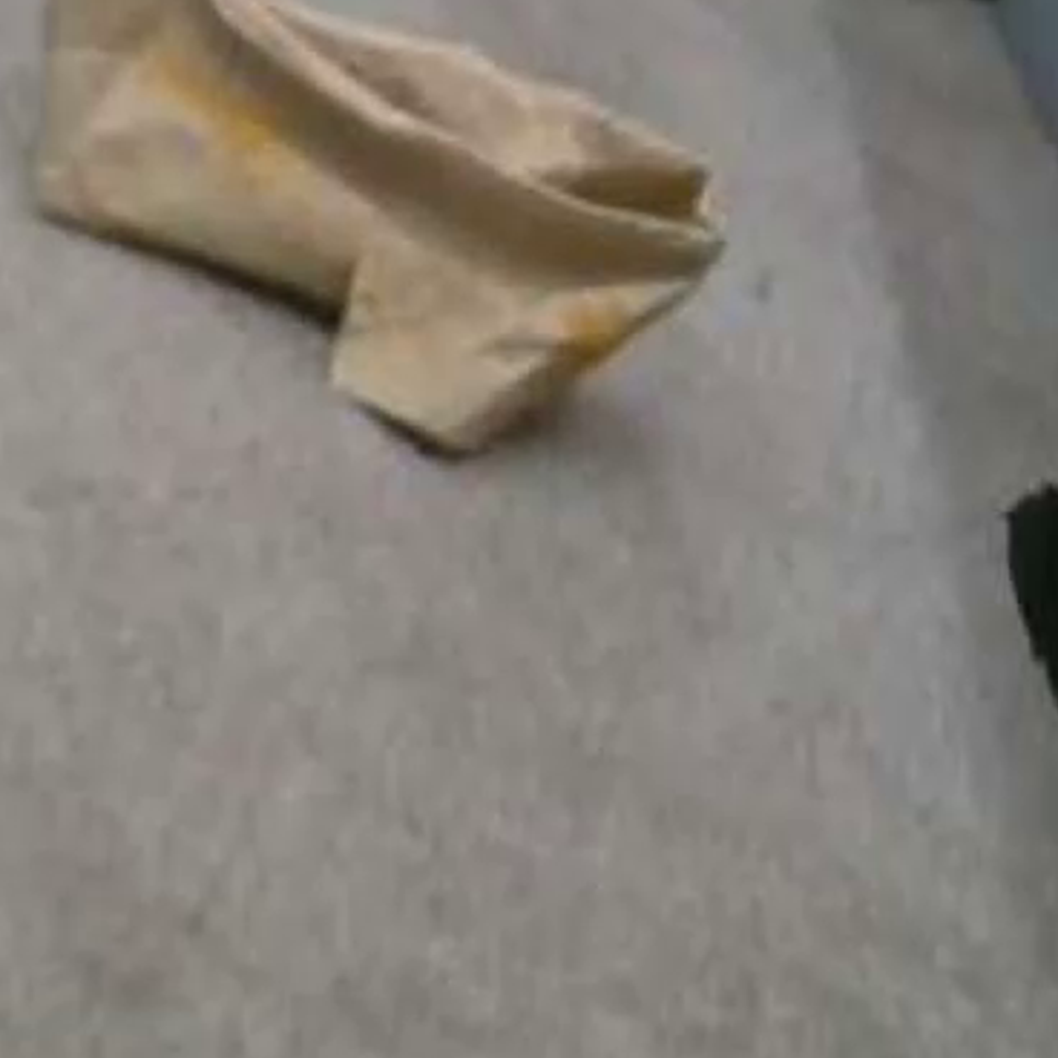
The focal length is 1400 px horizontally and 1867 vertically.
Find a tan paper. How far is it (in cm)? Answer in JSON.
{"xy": [487, 228], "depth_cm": 35.8}
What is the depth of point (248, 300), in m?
0.378
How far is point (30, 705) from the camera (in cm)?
25.2
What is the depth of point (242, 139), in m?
0.372
